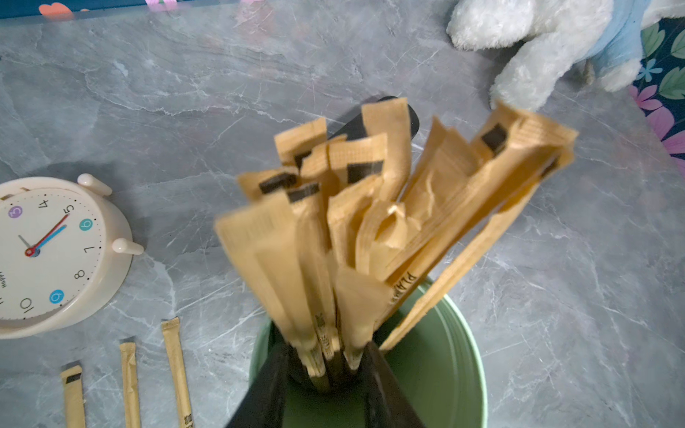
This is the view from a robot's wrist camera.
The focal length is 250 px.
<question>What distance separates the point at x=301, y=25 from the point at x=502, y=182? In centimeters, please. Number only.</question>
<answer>38.5</answer>
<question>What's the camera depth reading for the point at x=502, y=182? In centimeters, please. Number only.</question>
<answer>6.6</answer>
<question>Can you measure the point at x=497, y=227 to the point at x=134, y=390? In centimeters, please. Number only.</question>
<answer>29.4</answer>
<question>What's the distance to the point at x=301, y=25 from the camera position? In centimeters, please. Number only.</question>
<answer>34.8</answer>
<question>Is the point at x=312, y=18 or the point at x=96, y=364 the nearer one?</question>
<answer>point at x=96, y=364</answer>
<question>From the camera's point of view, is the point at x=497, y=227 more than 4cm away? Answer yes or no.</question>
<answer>yes</answer>
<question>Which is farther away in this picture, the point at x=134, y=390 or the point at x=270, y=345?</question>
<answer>point at x=134, y=390</answer>
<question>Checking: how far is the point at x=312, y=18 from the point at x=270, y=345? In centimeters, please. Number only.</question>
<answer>40.5</answer>
